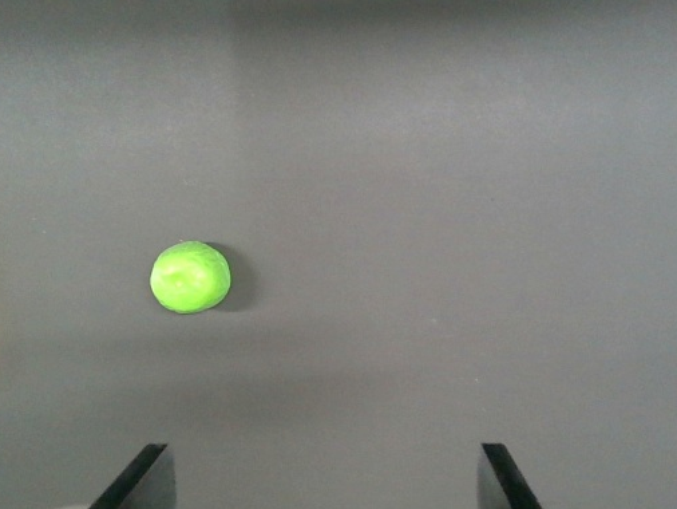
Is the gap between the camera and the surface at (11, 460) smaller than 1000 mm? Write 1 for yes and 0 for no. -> 1
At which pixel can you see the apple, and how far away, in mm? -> (191, 279), 512 mm
